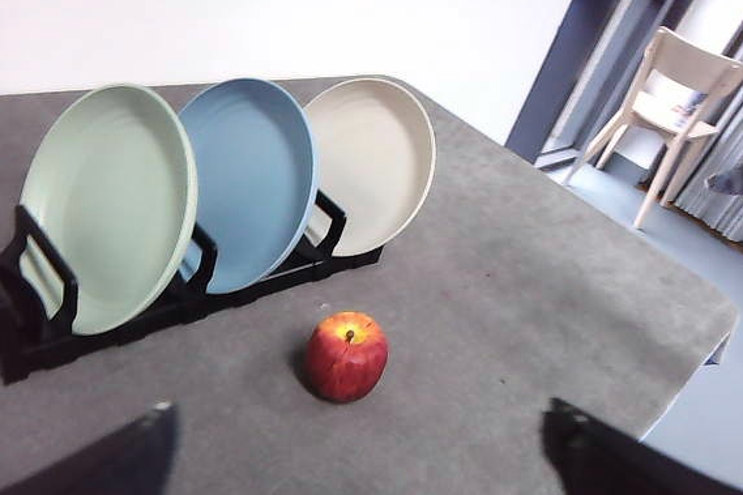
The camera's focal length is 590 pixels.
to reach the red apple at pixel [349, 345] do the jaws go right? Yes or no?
No
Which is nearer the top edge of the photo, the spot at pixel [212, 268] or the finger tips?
The spot at pixel [212, 268]
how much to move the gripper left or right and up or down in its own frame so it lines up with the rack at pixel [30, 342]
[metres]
Left by 0.257 m, down by 0.119 m
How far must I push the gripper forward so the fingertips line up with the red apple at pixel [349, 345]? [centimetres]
34.0 cm
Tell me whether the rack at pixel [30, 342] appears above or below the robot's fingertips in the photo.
Above
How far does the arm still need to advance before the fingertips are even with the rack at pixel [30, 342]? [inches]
12.0 in
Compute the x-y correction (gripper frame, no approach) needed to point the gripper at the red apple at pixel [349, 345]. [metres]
Left by 0.012 m, down by 0.138 m
